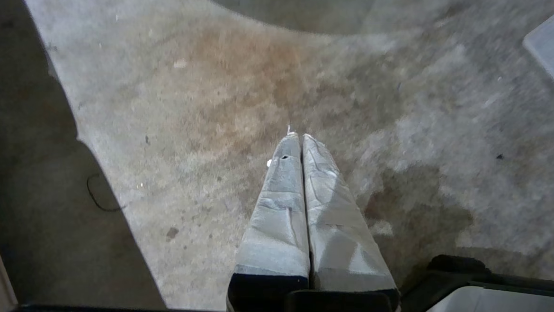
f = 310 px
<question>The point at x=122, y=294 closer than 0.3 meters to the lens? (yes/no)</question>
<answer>No.</answer>
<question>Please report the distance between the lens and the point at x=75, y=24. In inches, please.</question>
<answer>Roughly 25.0 inches from the viewpoint.</answer>
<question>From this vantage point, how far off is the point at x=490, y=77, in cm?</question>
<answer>64.6 centimeters from the camera.</answer>
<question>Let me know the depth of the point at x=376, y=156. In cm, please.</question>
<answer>I'd estimate 61.7 centimeters.</answer>
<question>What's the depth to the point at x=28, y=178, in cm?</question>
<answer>58.9 centimeters, roughly.</answer>
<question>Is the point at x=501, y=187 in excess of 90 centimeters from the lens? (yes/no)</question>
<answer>No.</answer>
